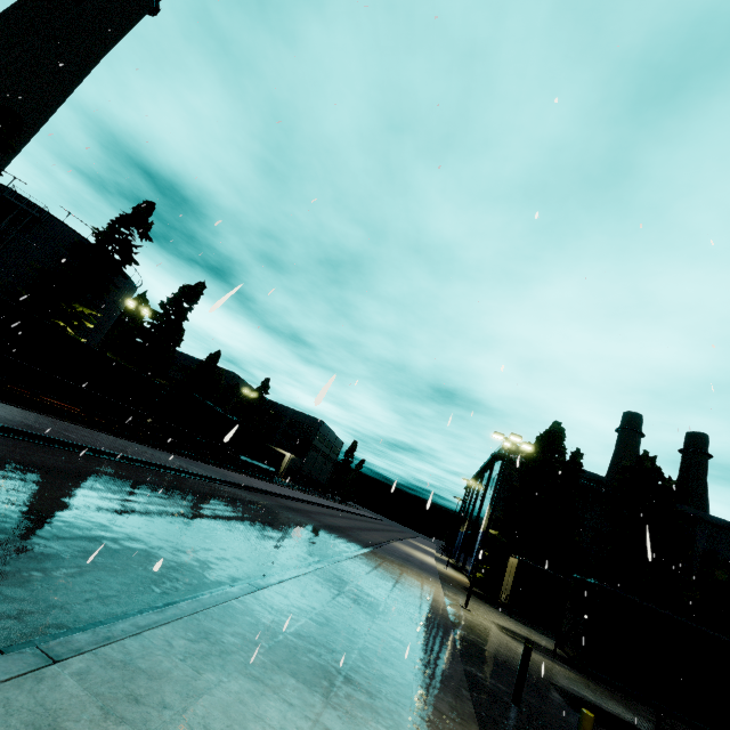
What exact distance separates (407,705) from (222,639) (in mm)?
3366

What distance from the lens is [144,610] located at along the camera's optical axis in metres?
5.87

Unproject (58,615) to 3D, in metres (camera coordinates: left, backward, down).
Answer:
(4.18, -4.98, 3.42)

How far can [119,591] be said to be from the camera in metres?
6.25

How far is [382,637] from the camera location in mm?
9031

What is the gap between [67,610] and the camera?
5156mm

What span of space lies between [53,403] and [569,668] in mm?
34172

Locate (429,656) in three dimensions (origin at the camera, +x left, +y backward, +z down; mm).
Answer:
(-1619, -9172, 7323)

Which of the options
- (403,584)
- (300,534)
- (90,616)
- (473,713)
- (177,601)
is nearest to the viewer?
(90,616)

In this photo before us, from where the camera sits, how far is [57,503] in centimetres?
890

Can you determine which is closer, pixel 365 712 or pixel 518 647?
pixel 365 712

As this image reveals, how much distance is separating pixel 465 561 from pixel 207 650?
5172 cm

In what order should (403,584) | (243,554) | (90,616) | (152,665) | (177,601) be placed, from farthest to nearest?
(403,584)
(243,554)
(177,601)
(90,616)
(152,665)

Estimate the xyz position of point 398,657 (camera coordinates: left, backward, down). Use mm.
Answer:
(-754, -8180, 6557)

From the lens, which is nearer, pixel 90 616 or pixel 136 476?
pixel 90 616

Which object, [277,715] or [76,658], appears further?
[277,715]

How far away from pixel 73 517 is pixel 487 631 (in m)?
17.1

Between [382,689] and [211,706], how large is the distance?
11.5ft

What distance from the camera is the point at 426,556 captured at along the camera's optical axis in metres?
43.6

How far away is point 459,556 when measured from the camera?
191ft

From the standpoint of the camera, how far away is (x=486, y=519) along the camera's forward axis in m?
41.8

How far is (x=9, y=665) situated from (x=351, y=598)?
934cm

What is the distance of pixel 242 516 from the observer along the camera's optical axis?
18.0m
